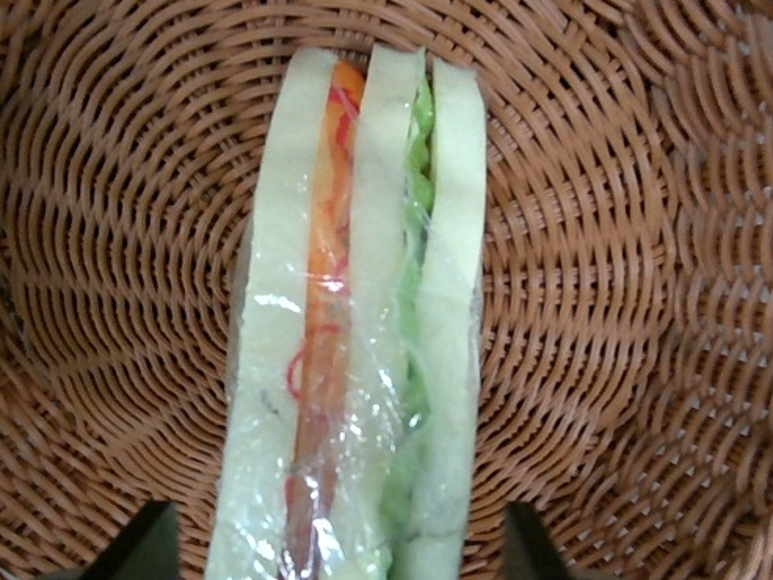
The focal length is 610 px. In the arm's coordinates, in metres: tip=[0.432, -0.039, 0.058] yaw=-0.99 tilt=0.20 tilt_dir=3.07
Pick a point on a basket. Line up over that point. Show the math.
Basket: at (687, 254)
Where the gripper would land: (370, 431)
Error right in the picture ≈ 0.094 m
Error up in the picture ≈ 0.064 m
Picture right, in the arm's axes = (cos(yaw), sin(yaw)) = (cos(-0.99), sin(-0.99)) = (0.549, -0.836)
Picture up, in the arm's axes = (-sin(yaw), cos(yaw)) = (0.836, 0.549)
Move = error right * picture right + error up * picture up = 0.094 * (0.549, -0.836) + 0.064 * (0.836, 0.549) = (0.105, -0.043) m
New position = tip + move = (0.432, -0.039) + (0.105, -0.043) = (0.537, -0.082) m
Length of the move = sqrt(0.105^2 + (-0.043)^2) = 0.113 m
Lined up before the move (within 0.02 m)? 0.113 >= 0.02, so no
